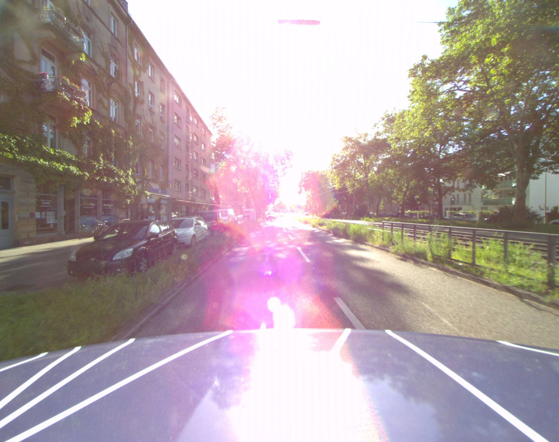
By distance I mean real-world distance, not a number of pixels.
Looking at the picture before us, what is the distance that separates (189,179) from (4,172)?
76.2ft

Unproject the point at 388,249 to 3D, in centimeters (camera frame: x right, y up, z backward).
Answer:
(416, -110, -904)

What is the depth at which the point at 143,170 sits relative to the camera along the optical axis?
2107cm

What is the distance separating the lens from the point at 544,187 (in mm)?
37916

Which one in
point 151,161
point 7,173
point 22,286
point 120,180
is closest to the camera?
point 22,286

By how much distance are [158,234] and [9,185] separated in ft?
31.2

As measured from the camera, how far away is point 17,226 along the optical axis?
34.3 feet

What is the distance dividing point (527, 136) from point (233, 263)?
93.3ft

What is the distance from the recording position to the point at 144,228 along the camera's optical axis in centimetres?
830

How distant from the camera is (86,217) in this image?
17435mm

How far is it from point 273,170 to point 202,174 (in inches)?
509

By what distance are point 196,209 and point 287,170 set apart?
16.2 metres

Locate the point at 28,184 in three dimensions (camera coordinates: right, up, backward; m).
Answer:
(-12.38, 1.82, -10.81)

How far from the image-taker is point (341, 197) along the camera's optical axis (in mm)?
71700

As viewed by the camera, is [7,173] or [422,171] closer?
[7,173]

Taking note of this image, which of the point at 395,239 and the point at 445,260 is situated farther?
the point at 395,239

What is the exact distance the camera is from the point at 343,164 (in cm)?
4711

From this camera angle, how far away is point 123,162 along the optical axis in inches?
706

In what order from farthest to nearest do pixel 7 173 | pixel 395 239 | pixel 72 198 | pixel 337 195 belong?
1. pixel 337 195
2. pixel 72 198
3. pixel 7 173
4. pixel 395 239

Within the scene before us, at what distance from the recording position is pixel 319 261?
8262 mm

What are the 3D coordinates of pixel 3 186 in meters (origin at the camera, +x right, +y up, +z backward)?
(-13.32, 1.67, -10.55)

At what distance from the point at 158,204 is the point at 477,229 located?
32011 mm

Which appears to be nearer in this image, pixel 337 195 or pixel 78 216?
pixel 78 216
